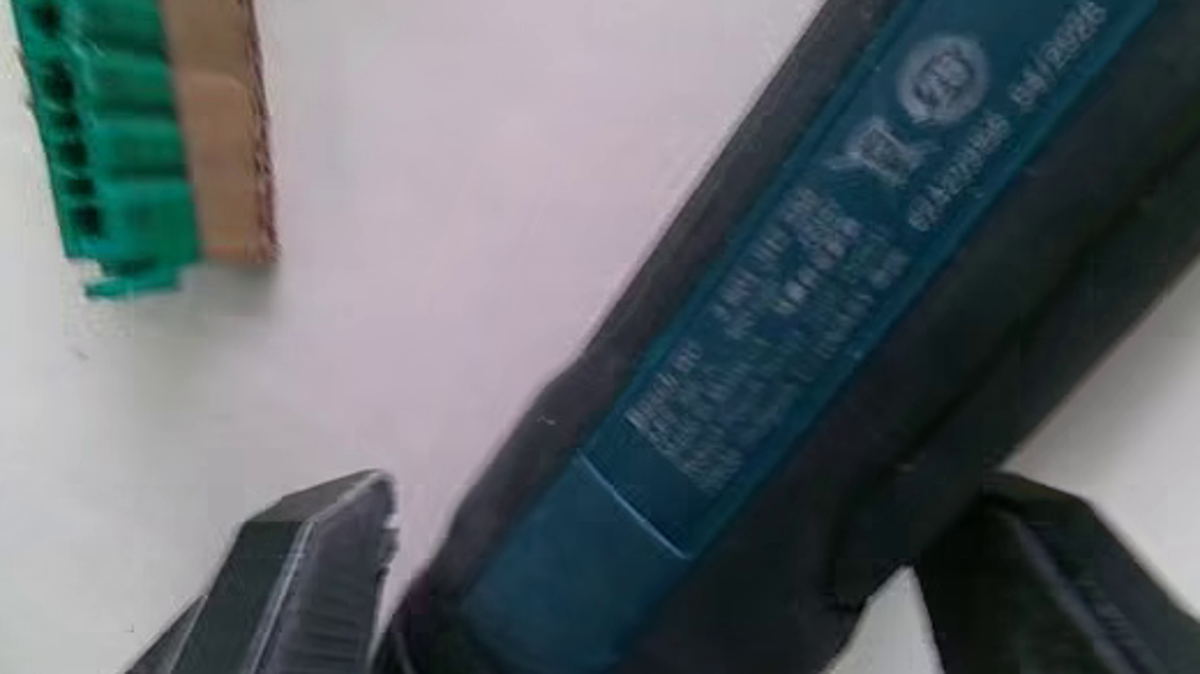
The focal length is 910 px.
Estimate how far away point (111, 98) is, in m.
0.103
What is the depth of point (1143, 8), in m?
0.064
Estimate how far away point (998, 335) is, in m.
0.070
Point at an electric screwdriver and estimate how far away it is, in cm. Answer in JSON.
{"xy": [1046, 88], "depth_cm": 6.5}
